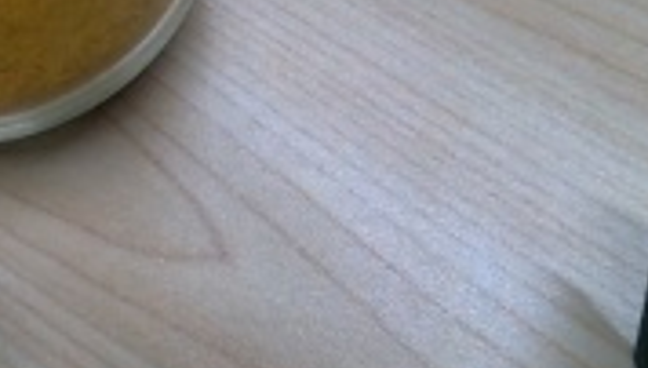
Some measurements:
Which has the larger depth value, the surface at x=282, y=256 or the surface at x=518, y=23?
Answer: The surface at x=518, y=23
Which has the larger depth value, the surface at x=515, y=78 or the surface at x=191, y=275?
Answer: The surface at x=515, y=78
What's the depth to the surface at x=60, y=366? Give it in cm.
Answer: 9.7 cm
The surface at x=518, y=23 and the surface at x=74, y=151: distance? Give it in cm.
Answer: 7.1 cm
Compute the depth of the surface at x=526, y=249 in camera coordinates. Give it in cm.
Answer: 11.4 cm
please estimate depth for the surface at x=74, y=151
Give it in cm.
Answer: 10.9 cm
Can you estimate how far the surface at x=60, y=366 is from the surface at x=515, y=78? Give it in cm.
Answer: 7.8 cm
